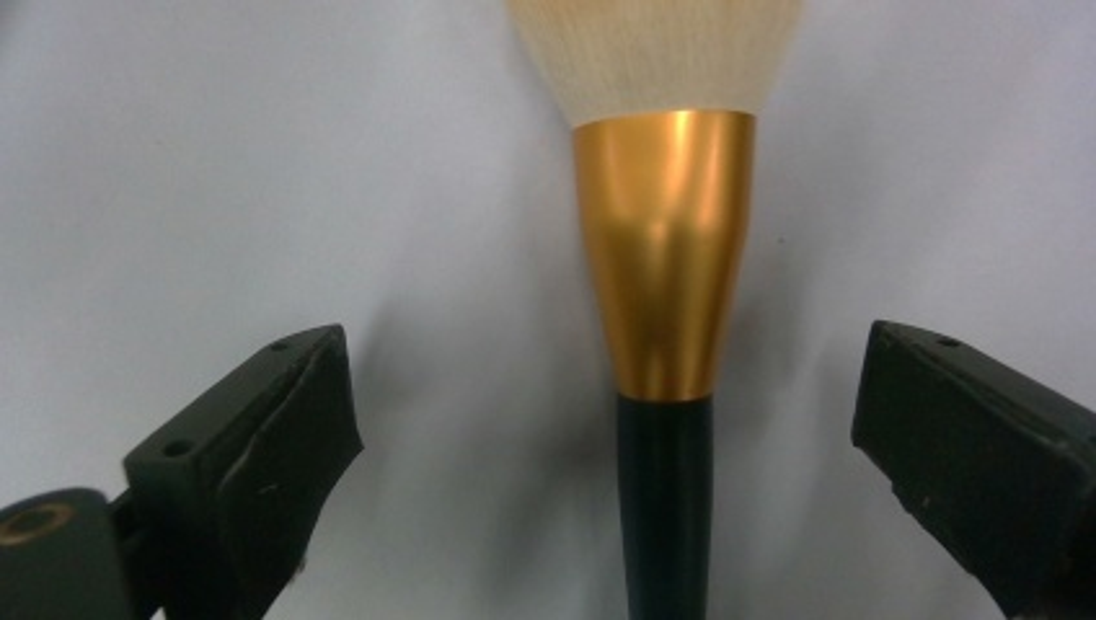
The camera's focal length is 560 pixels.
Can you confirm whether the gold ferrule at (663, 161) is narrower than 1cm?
Nope

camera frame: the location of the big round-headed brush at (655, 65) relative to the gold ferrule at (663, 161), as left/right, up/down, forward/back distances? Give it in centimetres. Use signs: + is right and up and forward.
-0.2, +1.3, -0.4

